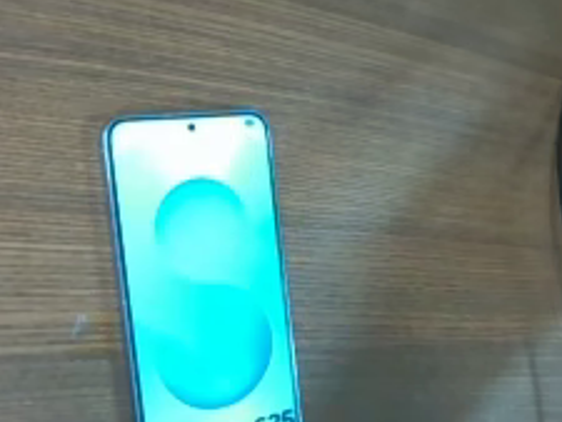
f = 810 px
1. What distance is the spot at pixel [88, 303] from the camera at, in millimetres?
It's 325 millimetres away.
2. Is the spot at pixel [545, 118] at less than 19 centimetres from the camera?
no
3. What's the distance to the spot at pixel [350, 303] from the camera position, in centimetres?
Approximately 38.4 centimetres.
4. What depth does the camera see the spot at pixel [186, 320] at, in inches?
13.1 inches or so.
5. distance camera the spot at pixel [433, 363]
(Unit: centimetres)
About 40.8 centimetres.
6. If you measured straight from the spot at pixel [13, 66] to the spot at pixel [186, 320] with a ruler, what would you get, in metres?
roughly 0.116 metres
